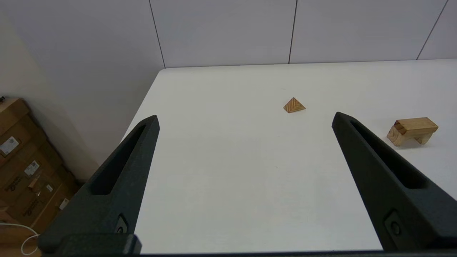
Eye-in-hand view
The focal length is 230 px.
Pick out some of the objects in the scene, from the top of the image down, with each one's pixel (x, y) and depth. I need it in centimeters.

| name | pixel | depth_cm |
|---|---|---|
| wooden pyramid block | [293, 105] | 54.0 |
| brown cardboard box | [11, 110] | 84.3 |
| wooden bridge block | [421, 129] | 41.6 |
| brown cardboard box | [11, 141] | 85.2 |
| brown cardboard box | [7, 171] | 84.5 |
| brown cardboard box | [16, 175] | 88.2 |
| brown cardboard box | [62, 195] | 113.0 |
| brown cardboard box | [28, 207] | 94.2 |

